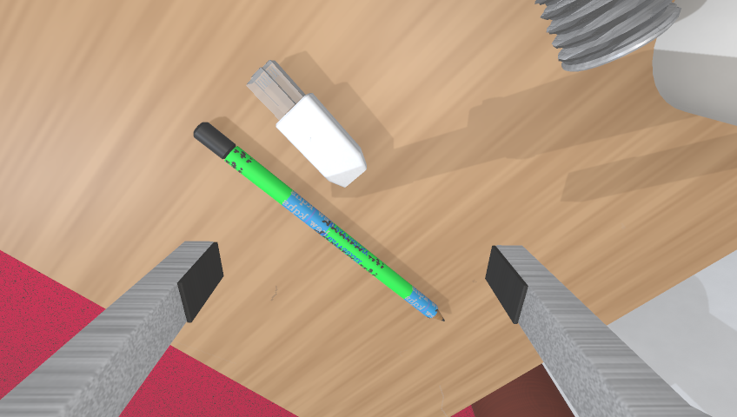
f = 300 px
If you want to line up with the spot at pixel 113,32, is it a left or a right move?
left
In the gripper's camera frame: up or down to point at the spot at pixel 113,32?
up
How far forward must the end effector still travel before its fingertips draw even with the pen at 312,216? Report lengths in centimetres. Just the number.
3.1
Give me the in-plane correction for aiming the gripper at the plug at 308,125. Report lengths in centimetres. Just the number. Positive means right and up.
-1.6, 3.8
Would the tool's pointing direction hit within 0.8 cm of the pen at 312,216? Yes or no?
no
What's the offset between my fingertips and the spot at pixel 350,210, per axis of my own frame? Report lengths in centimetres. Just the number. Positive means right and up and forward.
-0.3, 0.1, 3.8
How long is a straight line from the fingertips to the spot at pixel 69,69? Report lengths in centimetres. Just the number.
11.8
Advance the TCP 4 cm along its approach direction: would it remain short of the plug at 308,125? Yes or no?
no
